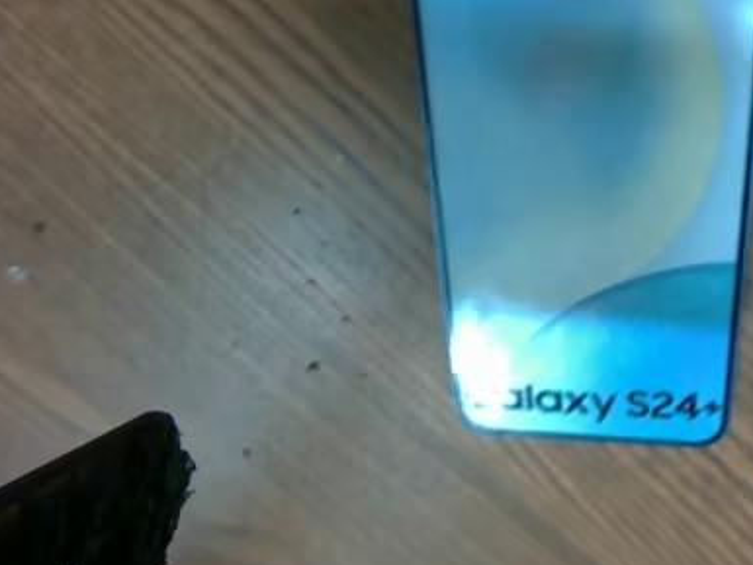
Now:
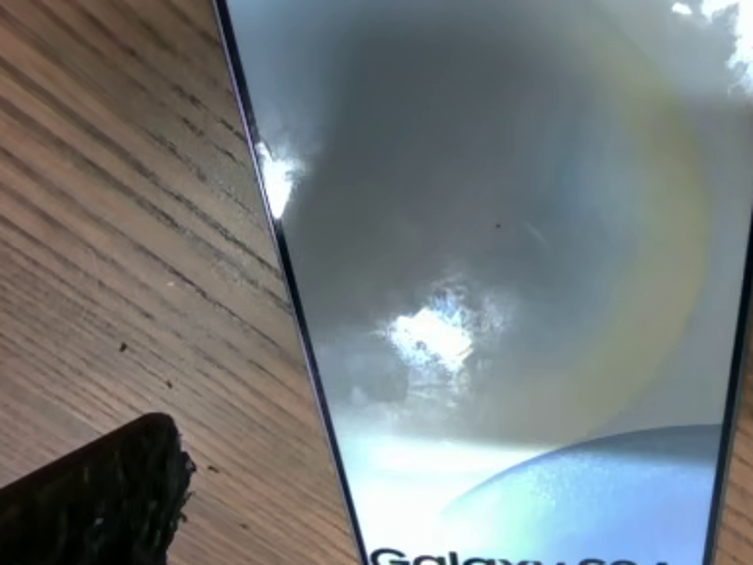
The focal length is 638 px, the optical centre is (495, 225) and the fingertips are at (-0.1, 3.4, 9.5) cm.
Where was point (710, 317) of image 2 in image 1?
[726, 172]
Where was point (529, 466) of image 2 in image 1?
[588, 304]
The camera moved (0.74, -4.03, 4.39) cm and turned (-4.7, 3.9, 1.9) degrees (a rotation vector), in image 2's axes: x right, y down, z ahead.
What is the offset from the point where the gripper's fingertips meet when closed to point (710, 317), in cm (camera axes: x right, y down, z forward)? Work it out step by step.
Same point in image 1: (726, 172)
Lens distortion: small
With the camera's turn undone = (726, 172) rotated by (4.7, -3.9, -1.9) degrees = (677, 114)
Parallax in y = 114 − 317 = -203 px
Pixels from centre = 114 − 225 = -111 px
Depth = (focal length × move down − pixels from centre × move ahead) / parallax = (638 × (-4.03) − (-111) × 4.39) / (-203) = (-2571.14 − (-487.29)) / (-203) = -2083.85 / (-203) = 10.3 cm
Right of the camera = (x − centre x) × depth / focal length = (710 − 495) × 10.3 / 638 = 3.5 cm
Down from the camera = (y − centre y) × depth / focal length = (317 − 225) × 10.3 / 638 = 1.5 cm
From the fingertips = (right, down, depth) − fingertips = (3.5, 1.5, 10.3) − (-0.1, 3.4, 9.5) = (3.6, -1.9, 0.8) cm
Would the fingertips close on that exact spot? maybe
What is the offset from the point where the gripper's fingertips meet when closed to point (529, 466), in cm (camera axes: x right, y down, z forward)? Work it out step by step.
Same point in image 1: (588, 304)
Lens distortion: small
With the camera's turn undone = (588, 304) rotated by (4.7, -3.9, -1.9) degrees = (545, 249)
Parallax in y = 249 − 466 = -217 px
Pixels from centre = 249 − 225 = 24 px
Depth = (focal length × move down − pixels from centre × move ahead) / parallax = (638 × (-4.03) − 24 × 4.39) / (-217) = (-2571.14 − 105.36) / (-217) = -2676.5 / (-217) = 12.3 cm
Right of the camera = (x − centre x) × depth / focal length = (529 − 495) × 12.3 / 638 = 0.7 cm
Down from the camera = (y − centre y) × depth / focal length = (466 − 225) × 12.3 / 638 = 4.6 cm
From the fingertips = (right, down, depth) − fingertips = (0.7, 4.6, 12.3) − (-0.1, 3.4, 9.5) = (0.8, 1.2, 2.8) cm
Would the fingertips close on that exact spot? no
